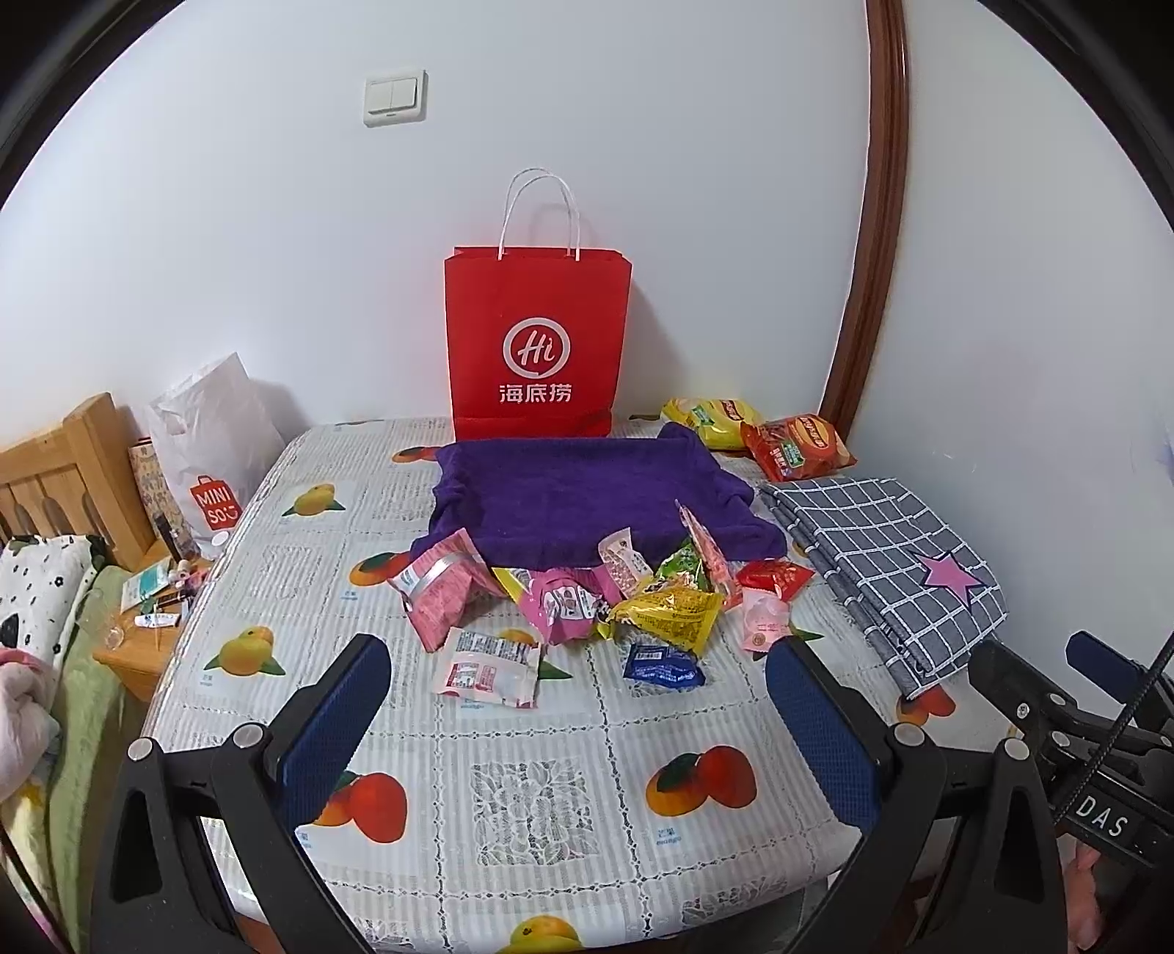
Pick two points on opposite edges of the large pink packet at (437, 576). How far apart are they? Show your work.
Real size ≈ 6.1 cm
Edge pixels: (422, 553), (461, 614)
Size in the image = √((461 - 422)² + (614 - 553)²) = 72 px
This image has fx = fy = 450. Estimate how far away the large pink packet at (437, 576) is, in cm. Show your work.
Distance from the camera = focal length × real size / size in the image = 450 × 6.1 / 72 = 38.1 cm
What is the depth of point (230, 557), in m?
0.403
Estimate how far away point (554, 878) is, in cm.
20.9
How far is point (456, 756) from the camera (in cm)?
27.4
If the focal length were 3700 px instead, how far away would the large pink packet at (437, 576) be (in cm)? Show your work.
Distance from the camera = focal length × real size / size in the image = 3700 × 6.1 / 72 = 313.5 cm
